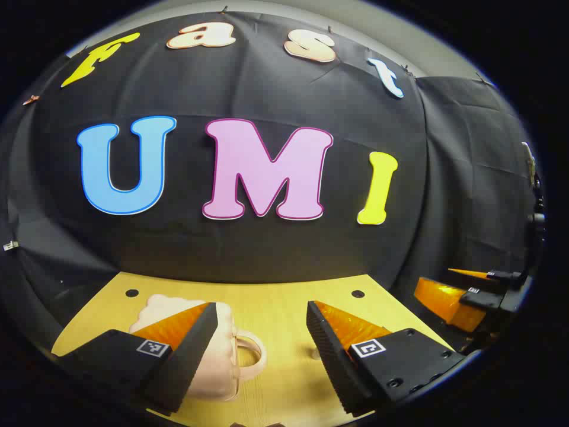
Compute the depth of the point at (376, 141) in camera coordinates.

55.0cm

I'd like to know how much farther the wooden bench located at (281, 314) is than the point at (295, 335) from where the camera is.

9.1cm

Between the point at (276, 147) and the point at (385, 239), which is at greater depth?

the point at (385, 239)

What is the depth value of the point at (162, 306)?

30.0cm

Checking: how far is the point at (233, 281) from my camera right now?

63.8cm

